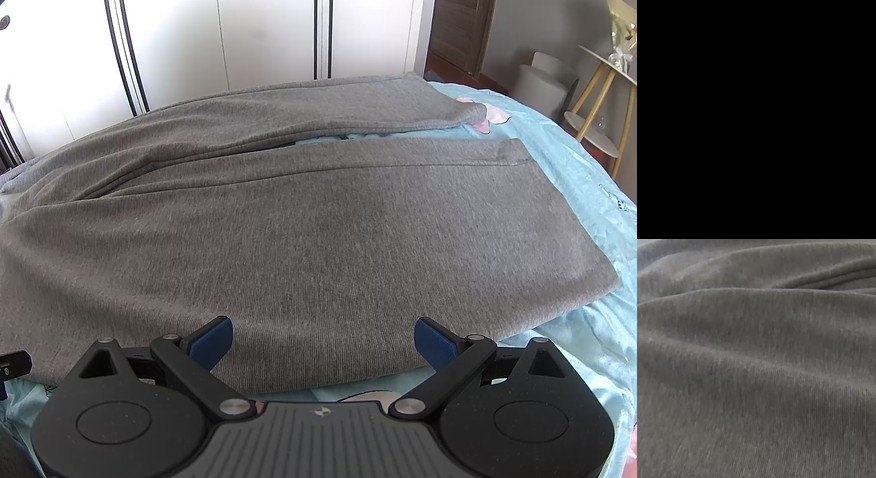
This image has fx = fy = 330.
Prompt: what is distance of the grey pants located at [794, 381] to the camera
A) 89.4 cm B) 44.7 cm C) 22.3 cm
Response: C

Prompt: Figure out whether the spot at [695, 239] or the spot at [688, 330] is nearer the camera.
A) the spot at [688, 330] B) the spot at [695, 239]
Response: A

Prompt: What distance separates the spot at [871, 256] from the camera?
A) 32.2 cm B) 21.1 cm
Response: A

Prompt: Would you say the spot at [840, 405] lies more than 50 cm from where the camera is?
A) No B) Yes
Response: A

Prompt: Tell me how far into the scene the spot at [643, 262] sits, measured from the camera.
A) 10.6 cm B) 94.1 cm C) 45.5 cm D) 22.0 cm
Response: C

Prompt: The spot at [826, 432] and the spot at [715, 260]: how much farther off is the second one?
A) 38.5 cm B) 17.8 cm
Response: B

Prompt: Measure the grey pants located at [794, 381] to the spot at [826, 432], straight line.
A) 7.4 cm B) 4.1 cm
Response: B

